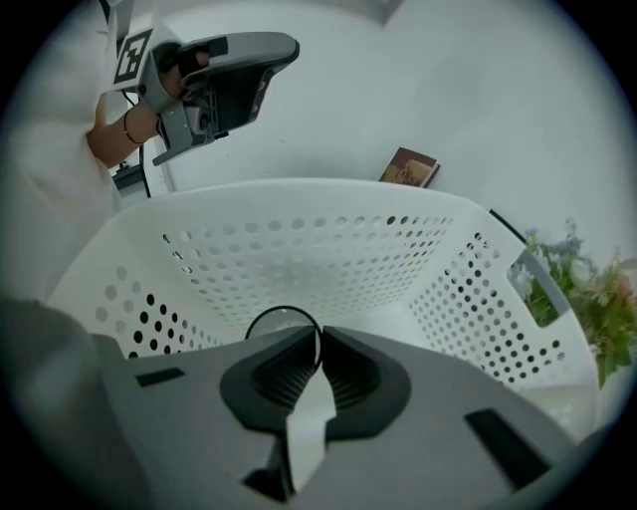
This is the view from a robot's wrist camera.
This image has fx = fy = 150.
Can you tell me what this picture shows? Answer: A gripper holds a round-rimmed object over a white basket full of holes, with another hand-held gripper, a small brown book-like item and some flowers nearby.
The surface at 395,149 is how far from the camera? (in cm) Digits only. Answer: 44.4
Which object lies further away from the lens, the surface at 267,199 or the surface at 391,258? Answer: surface at 391,258
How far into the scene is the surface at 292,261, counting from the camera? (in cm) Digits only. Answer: 12.9
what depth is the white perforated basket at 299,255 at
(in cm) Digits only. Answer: 12.7
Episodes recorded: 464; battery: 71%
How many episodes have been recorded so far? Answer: 464 episodes have been recorded so far.
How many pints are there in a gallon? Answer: There are 8 pints in a gallon.
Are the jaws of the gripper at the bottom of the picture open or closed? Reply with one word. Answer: Closed
